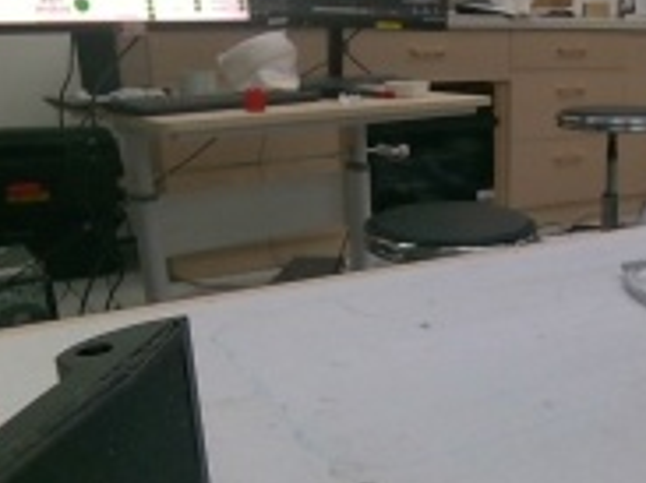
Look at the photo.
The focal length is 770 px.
The camera's distance to the spot at pixel x=262, y=26 comes out to 6.0ft.
The camera's distance to the spot at pixel x=358, y=396 comes out to 1.0ft.
Of the spot at pixel x=563, y=255 and the spot at pixel x=19, y=89, nearest the camera position is the spot at pixel x=563, y=255.
Comparing the spot at pixel x=601, y=47 and the spot at pixel x=245, y=449, the smaller distance from the camera belongs to the spot at pixel x=245, y=449.
The range from the camera to the spot at pixel x=570, y=65 is 8.5ft.
